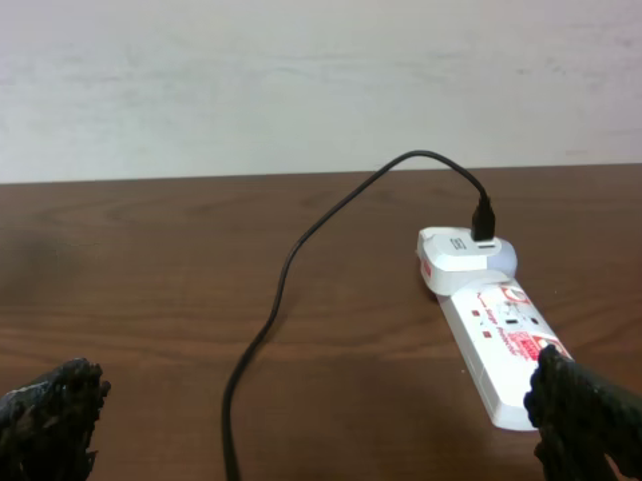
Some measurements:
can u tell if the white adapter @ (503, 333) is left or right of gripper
right
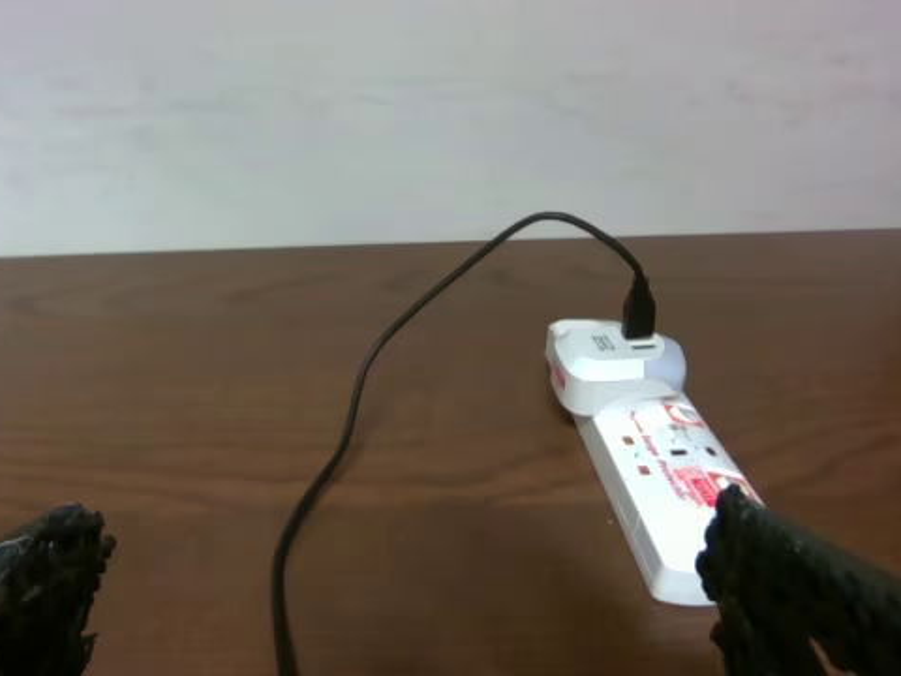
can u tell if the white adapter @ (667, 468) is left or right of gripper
right
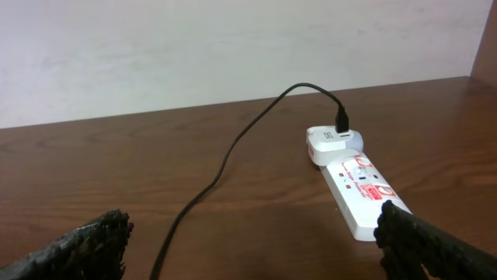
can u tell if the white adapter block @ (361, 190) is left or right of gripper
right
